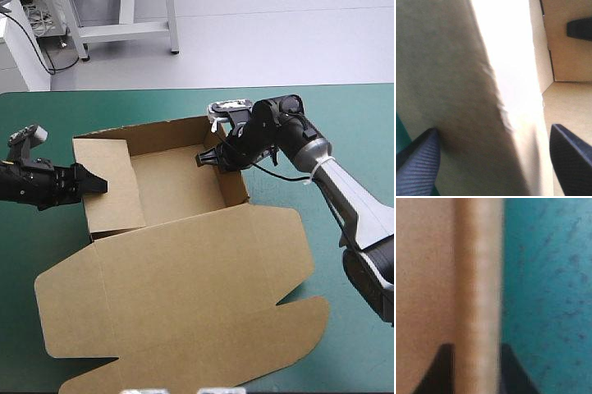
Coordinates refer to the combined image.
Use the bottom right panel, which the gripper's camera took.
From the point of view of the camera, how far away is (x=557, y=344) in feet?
0.737

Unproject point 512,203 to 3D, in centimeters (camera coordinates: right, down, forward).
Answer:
(0.9, -4.5, 22.3)

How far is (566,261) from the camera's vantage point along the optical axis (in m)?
0.221

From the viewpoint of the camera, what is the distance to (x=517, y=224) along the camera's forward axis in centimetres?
22.4

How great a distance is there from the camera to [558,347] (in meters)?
0.225

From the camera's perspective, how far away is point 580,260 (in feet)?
0.721

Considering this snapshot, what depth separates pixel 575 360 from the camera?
0.224 m

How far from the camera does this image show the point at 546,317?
22.5 cm

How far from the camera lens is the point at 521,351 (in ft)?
0.748

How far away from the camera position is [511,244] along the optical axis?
0.738 ft
